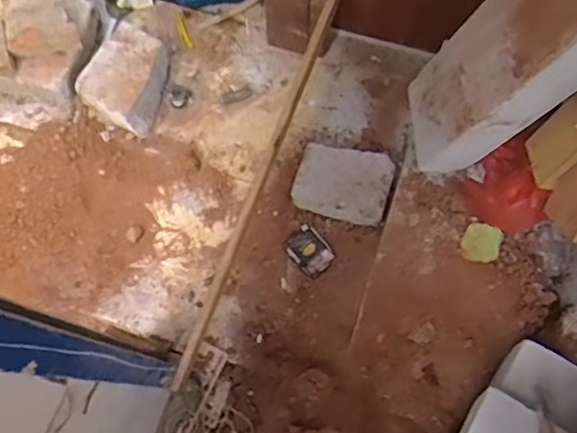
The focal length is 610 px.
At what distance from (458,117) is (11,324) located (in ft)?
2.786

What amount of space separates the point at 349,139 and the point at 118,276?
60.9 centimetres

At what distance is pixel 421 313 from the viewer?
3.979ft

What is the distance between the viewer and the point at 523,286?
1.203 meters

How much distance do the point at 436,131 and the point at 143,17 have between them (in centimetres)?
76.7

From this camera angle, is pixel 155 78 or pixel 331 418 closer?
pixel 331 418

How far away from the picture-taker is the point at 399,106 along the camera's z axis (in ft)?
4.603

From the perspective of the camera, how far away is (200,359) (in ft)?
4.232

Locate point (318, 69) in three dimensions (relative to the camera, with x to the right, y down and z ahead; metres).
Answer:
(0.069, -0.342, 1.427)

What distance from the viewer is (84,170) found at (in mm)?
1401

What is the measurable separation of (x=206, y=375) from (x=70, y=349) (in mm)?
749

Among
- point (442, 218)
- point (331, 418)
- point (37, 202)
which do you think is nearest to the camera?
point (331, 418)

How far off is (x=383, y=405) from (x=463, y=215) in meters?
0.413

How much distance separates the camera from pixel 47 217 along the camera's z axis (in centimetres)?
137.1

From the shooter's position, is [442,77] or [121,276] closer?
[442,77]

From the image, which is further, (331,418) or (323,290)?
(323,290)

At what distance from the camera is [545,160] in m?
1.151

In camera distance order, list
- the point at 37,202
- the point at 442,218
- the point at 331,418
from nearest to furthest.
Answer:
the point at 331,418, the point at 442,218, the point at 37,202

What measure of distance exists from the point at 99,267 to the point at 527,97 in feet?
3.077

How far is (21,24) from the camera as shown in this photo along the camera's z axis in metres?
1.372

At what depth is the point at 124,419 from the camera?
45.04 inches

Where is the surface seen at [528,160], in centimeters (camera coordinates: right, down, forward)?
(46.0, -10.8, 116.9)

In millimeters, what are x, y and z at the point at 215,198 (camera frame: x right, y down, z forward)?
(-167, -41, 1386)
